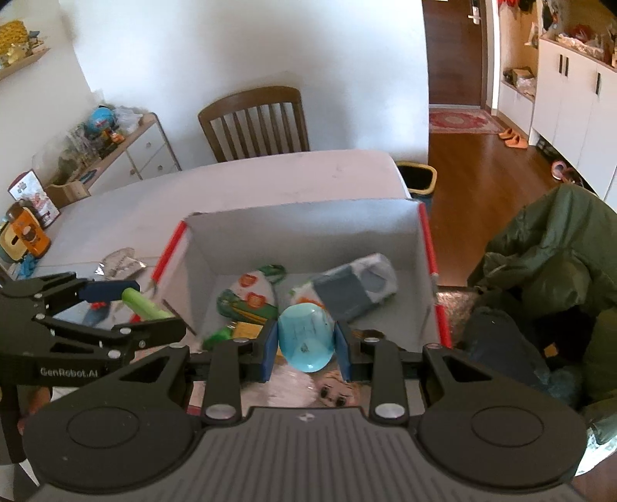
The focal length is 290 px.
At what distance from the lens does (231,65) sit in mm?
999

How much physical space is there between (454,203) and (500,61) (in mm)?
1809

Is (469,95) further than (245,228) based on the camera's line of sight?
Yes

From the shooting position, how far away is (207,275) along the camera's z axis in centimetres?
37.4

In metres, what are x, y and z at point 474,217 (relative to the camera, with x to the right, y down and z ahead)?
(0.921, -0.221, 1.386)

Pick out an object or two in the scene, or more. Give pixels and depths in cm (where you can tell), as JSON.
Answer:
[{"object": "green jacket", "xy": [555, 270]}, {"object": "white table", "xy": [239, 185], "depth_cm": 55.9}, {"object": "wooden chair", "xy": [254, 121], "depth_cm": 114.0}, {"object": "yellow-rimmed bin", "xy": [418, 175], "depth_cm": 126.3}]

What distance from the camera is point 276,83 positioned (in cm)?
106.1

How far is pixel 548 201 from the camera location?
1.379ft

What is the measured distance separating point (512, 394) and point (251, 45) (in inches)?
50.67

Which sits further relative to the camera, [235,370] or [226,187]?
[226,187]

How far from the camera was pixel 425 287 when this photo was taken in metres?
0.245

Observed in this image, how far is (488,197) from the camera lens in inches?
57.95

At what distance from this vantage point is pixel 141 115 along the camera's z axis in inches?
44.61

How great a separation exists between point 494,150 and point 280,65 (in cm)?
177.0

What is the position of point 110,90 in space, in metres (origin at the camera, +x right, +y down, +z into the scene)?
(-1.007, -0.860, 1.036)

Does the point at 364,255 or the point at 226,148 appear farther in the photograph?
the point at 226,148

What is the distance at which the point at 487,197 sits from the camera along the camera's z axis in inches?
58.01

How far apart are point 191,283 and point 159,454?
1.050 ft
